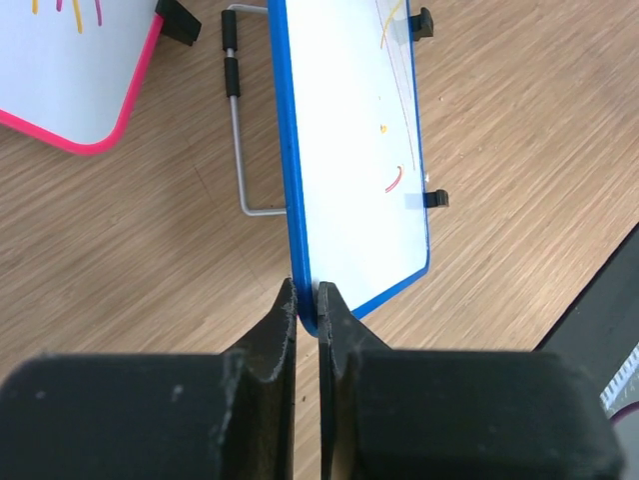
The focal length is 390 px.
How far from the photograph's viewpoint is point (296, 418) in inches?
11.97

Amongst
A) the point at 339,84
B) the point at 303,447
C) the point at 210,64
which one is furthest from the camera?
the point at 303,447

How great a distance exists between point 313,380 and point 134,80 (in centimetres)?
24.5

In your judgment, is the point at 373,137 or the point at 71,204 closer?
the point at 373,137

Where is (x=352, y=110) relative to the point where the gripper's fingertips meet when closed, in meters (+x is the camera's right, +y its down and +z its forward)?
(0.018, -0.079, 0.032)

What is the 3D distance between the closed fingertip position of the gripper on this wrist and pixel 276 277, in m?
0.153

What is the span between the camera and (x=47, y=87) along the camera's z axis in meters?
0.198

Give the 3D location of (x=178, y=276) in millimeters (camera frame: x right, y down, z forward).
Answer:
(-99, 24, 272)

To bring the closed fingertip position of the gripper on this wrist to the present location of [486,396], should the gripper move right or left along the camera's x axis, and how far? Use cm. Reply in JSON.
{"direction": "right", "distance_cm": 1.7}

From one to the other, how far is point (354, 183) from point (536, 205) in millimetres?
311

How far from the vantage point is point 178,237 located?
272mm

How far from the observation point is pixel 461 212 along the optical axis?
0.369m

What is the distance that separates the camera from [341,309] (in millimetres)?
114

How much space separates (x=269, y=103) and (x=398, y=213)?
14.0 centimetres

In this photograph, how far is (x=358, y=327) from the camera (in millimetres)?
99

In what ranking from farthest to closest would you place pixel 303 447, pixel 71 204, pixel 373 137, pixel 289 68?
pixel 303 447, pixel 71 204, pixel 373 137, pixel 289 68

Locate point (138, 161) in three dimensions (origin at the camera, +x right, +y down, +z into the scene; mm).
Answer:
(-123, -54, 263)

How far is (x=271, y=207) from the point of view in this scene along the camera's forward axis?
298 mm

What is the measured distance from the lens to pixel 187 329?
0.899ft

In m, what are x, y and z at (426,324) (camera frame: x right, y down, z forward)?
(0.096, 0.074, 0.353)

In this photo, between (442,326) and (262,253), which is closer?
(262,253)

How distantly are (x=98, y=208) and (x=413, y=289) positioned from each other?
10.02 inches

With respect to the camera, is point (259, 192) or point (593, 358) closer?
point (259, 192)

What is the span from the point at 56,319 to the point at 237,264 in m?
0.118

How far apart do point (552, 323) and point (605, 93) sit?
27.6 cm

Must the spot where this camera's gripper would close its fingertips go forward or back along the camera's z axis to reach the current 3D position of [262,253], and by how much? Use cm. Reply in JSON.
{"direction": "forward", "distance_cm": 14.5}

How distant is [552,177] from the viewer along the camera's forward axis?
0.417 metres
